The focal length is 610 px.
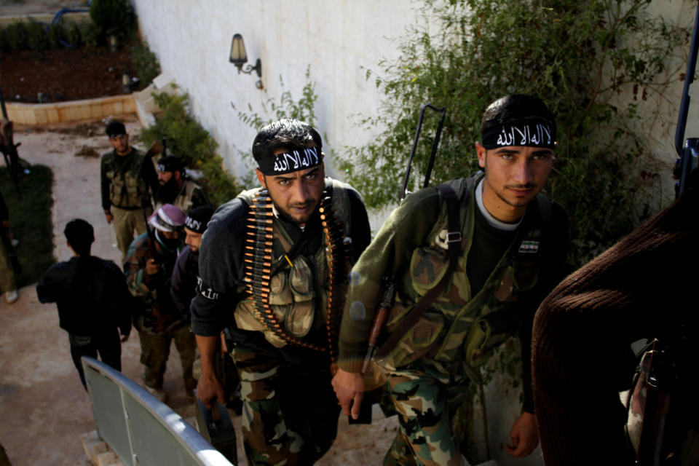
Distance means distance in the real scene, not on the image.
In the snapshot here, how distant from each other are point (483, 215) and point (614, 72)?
1.21 meters

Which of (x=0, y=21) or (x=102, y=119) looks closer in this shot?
(x=102, y=119)

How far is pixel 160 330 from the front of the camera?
5.28 meters

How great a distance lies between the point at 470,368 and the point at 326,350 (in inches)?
34.5

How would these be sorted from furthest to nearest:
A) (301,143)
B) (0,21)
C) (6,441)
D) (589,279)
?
(0,21), (6,441), (301,143), (589,279)

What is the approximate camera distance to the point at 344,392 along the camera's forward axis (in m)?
2.85

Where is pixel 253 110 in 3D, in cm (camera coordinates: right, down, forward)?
(-140, -179, 888)

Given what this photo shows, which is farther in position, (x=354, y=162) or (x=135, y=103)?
(x=135, y=103)

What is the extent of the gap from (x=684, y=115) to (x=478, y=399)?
2.87 meters

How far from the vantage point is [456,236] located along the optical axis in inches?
102

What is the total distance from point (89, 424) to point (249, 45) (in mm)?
5624

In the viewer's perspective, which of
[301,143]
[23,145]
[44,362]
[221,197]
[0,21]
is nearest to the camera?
[301,143]

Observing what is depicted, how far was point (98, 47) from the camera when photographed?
20.2m

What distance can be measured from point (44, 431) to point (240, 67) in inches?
215

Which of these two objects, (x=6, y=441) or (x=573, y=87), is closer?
(x=573, y=87)

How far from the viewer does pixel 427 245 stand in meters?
2.67

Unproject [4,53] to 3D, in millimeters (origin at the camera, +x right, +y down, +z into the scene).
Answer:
(-11008, -5718, 19344)

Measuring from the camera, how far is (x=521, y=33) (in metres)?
3.24

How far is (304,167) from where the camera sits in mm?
2938

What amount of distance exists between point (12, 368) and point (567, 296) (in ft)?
21.5

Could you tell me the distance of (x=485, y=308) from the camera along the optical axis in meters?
2.71

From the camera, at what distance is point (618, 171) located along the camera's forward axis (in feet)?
10.3

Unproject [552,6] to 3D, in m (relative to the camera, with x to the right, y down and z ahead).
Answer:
(1.07, -1.20, 3.22)
